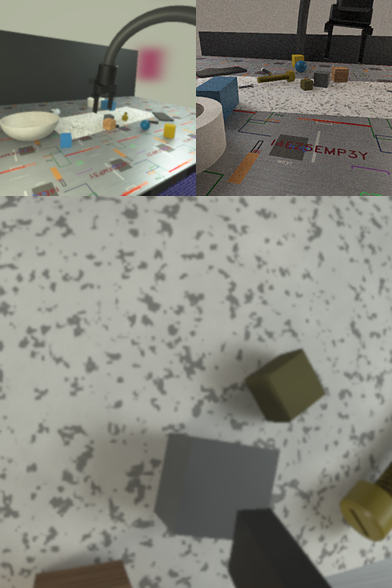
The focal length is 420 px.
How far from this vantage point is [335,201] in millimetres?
214

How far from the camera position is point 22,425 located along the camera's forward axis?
0.525 feet

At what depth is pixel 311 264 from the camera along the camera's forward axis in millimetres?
205

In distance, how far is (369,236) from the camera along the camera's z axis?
0.220 meters

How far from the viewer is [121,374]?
0.569 ft

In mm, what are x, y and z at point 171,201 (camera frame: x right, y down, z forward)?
(-9, -90, 184)

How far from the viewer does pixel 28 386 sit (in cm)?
16.2

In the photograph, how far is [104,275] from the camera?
0.173 m

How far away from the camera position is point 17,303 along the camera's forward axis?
16.1 cm

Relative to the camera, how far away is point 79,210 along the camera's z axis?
17.1 centimetres
